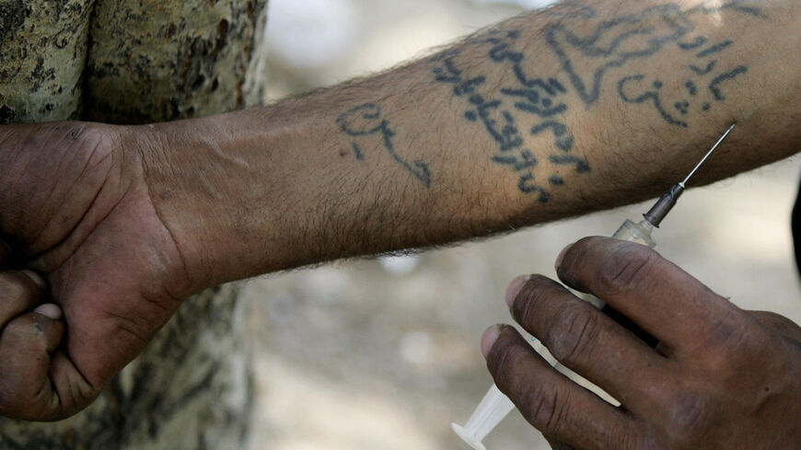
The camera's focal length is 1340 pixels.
<question>Longest visible extent of the syringe needle at pixel x=679, y=189 (inches)? Answer in JSON.</question>
<answer>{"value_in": 1.5}</answer>
<question>distance camera the syringe needle at pixel x=679, y=189
(Unit: inches) Answer in JSON.</question>
<answer>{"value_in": 15.8}</answer>
